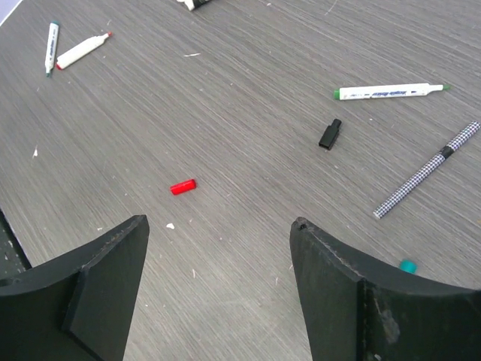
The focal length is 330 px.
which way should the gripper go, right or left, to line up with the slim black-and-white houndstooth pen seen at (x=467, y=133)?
Right

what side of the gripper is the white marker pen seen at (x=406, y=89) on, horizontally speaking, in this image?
Right

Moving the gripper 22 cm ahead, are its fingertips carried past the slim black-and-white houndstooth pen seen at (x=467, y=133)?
Yep

